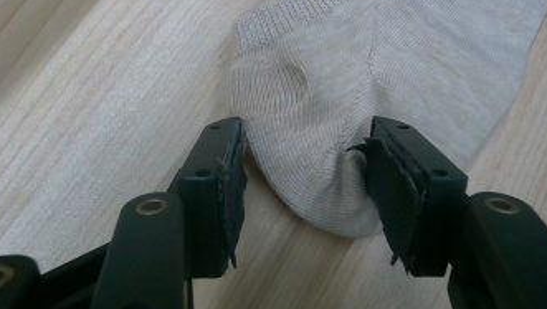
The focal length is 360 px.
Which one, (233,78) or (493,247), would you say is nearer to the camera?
(493,247)

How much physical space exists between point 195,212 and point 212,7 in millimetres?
78

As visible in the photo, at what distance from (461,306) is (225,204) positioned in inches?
2.02

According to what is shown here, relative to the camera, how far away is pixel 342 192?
0.314 feet

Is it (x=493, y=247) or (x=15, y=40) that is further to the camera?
(x=15, y=40)

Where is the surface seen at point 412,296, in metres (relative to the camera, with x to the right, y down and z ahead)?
(0.042, 0.043, 0.106)

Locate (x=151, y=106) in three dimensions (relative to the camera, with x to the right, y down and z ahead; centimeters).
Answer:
(-3.8, -1.5, 11.2)

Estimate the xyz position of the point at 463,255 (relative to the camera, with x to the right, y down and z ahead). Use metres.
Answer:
(0.038, 0.020, 0.070)

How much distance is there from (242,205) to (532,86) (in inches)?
4.41

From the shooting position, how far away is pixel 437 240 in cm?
7.3

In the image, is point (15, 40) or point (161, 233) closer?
point (161, 233)

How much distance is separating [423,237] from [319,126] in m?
0.039

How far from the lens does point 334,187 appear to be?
9.5 cm

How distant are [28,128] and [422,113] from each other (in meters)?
0.118

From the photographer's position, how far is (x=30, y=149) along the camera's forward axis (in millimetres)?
107

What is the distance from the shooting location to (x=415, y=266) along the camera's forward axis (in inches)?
2.96

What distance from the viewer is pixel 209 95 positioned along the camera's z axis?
0.115 meters

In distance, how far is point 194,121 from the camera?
0.112m

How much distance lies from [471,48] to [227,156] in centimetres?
9.8

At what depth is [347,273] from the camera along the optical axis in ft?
0.348

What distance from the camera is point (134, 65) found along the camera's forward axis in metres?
0.115
